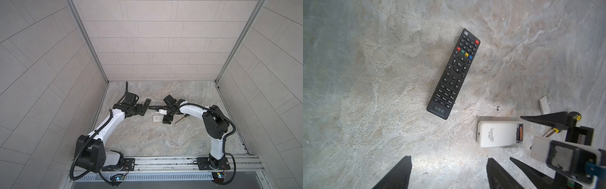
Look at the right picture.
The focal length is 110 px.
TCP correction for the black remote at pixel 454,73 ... 1.2 cm to the right, 3.8 cm up
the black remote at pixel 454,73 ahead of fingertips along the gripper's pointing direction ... 14.8 cm
